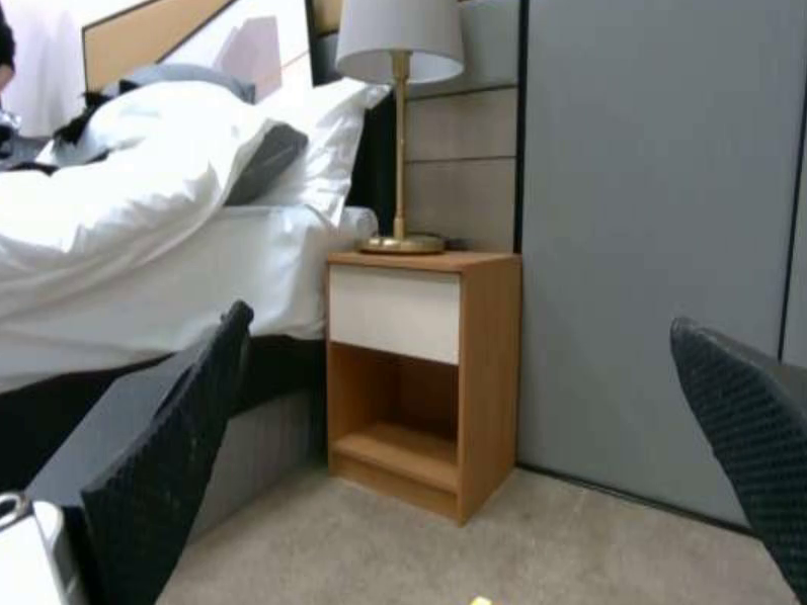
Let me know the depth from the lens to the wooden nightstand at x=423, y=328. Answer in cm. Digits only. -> 102.9
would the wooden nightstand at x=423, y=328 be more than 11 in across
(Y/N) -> Y
